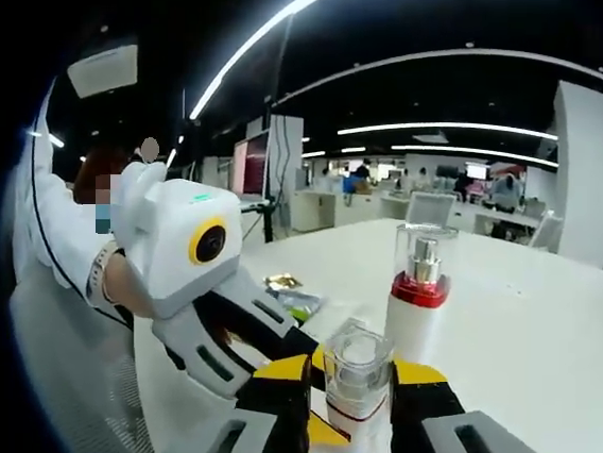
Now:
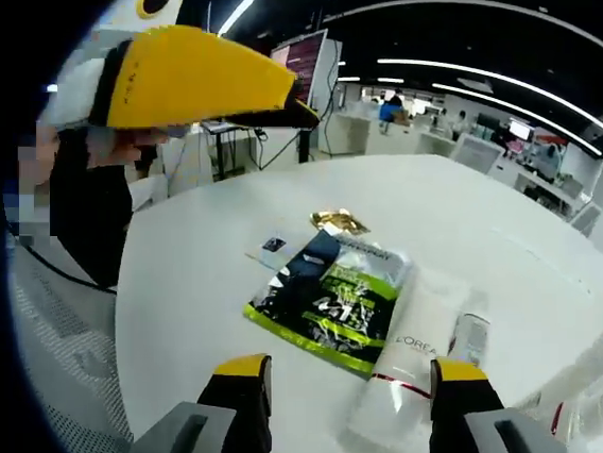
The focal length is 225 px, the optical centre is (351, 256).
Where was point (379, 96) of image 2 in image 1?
[343, 168]
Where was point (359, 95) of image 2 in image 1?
[326, 169]
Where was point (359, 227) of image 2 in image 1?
[295, 283]
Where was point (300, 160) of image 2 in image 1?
[266, 240]
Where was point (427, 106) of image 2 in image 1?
[390, 170]
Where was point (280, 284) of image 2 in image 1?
hidden
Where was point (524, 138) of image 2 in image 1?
[483, 178]
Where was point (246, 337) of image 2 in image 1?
hidden
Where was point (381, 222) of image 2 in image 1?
[313, 279]
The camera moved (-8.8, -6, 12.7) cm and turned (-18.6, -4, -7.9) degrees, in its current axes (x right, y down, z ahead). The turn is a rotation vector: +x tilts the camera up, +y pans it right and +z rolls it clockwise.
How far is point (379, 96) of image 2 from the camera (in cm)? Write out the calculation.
Same point in image 1: (343, 168)
Lens distortion: too large to triangulate
Depth by eye ≈ 440.0 cm
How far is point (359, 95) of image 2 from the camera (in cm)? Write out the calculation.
Same point in image 1: (326, 169)
Lens distortion: too large to triangulate
Depth by eye ≈ 446.3 cm
